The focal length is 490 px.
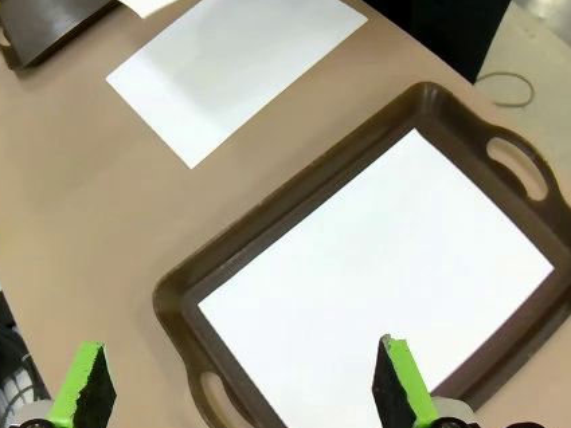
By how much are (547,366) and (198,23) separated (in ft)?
1.978

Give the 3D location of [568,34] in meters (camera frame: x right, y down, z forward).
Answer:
(1.126, -0.688, 1.585)

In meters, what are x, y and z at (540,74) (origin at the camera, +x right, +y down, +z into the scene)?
(0.931, -0.493, 1.537)

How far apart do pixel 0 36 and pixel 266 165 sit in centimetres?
56.5

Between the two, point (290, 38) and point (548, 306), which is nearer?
point (548, 306)

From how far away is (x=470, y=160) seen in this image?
0.495m

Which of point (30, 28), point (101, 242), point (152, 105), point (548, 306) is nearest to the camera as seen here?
point (548, 306)

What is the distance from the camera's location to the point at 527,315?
42.9 centimetres

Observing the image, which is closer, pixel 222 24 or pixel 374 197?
pixel 374 197

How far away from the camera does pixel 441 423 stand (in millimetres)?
97

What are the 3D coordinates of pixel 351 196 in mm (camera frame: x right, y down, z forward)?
(68, -18, 500)

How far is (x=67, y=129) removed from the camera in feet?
1.980

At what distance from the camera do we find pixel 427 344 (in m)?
0.436

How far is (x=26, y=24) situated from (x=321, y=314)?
2.230 ft

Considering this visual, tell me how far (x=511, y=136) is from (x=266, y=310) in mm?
310

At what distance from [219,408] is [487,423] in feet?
0.839

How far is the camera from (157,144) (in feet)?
1.869

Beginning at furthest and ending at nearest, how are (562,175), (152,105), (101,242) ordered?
1. (152,105)
2. (101,242)
3. (562,175)

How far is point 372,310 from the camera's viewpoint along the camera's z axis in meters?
0.456

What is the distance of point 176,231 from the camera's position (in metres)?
0.524

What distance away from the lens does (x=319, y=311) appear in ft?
1.520

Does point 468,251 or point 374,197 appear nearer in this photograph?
point 468,251

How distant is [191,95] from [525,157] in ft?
1.318
